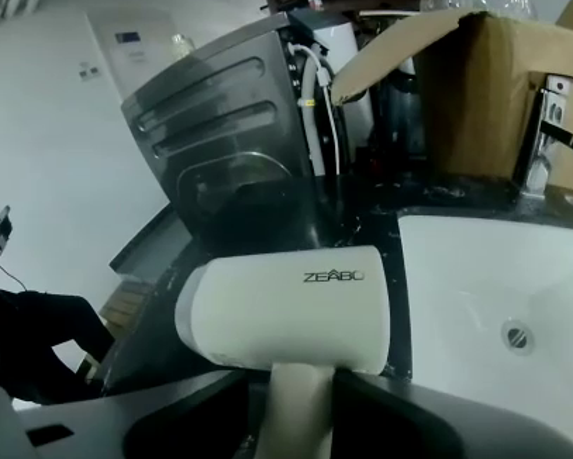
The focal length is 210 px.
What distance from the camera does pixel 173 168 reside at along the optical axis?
0.61 meters

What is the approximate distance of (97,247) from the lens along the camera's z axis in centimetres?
131.8

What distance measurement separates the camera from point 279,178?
0.54 m

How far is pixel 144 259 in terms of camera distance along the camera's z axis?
4.891ft

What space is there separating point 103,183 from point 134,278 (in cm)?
82.1

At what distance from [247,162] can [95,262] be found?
1568mm

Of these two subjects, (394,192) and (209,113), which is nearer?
(394,192)

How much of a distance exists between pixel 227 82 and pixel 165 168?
0.33m

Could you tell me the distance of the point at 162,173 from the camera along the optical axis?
24.94 inches

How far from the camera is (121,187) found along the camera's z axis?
5.203 ft

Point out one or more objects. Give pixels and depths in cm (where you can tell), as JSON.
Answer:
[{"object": "chrome faucet", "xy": [553, 134]}, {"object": "white basin", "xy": [545, 318]}, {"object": "cardboard box", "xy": [572, 64]}, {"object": "ridged metal cabinet", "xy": [234, 118], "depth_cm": 47.8}, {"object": "white hair dryer", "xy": [287, 310]}, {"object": "dark sink counter", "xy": [400, 331]}]

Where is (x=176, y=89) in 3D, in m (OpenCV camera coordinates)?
(-0.264, -0.350, 0.457)

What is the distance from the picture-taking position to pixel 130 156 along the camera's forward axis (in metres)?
1.68

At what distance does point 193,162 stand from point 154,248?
133.3 cm

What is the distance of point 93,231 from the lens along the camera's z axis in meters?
1.31

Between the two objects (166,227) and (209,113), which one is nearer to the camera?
(209,113)

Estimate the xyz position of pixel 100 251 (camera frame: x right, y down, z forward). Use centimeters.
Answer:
(-142.2, 11.3, 133.2)

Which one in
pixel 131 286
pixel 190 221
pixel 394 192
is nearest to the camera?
pixel 394 192
